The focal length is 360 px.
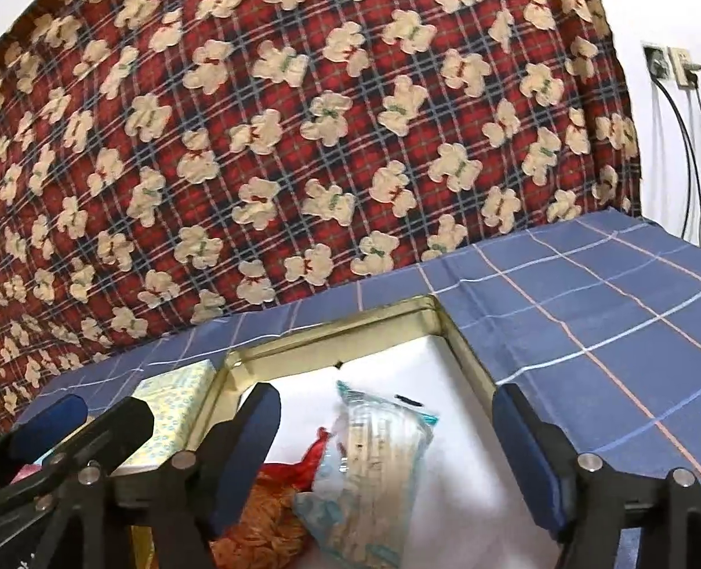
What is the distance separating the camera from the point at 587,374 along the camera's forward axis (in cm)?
21.3

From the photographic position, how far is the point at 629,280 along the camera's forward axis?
0.950 ft

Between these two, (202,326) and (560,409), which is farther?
(202,326)

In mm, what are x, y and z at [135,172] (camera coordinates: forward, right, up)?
(424, -309, 159)

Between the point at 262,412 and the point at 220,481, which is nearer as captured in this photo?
the point at 220,481

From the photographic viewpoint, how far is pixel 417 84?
42.5 cm

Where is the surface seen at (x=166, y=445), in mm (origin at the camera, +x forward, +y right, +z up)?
(207, -131, -110)

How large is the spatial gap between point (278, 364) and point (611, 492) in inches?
11.29

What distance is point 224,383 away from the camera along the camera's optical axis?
279mm

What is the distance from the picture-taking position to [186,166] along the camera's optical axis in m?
0.433

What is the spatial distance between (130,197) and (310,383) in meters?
0.382

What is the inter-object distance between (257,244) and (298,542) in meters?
0.408

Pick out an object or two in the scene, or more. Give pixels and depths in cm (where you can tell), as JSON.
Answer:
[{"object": "tissue pack", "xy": [172, 417], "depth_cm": 23.4}, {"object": "red pouch", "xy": [265, 533], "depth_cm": 14.2}, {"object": "tin", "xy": [474, 365]}, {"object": "clear packet", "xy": [375, 481]}]

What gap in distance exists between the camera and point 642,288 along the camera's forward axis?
0.883 feet

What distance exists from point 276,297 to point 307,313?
0.321 feet

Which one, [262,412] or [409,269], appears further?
[409,269]

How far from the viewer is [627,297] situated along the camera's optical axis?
26.9cm

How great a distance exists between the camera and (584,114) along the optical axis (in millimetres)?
431
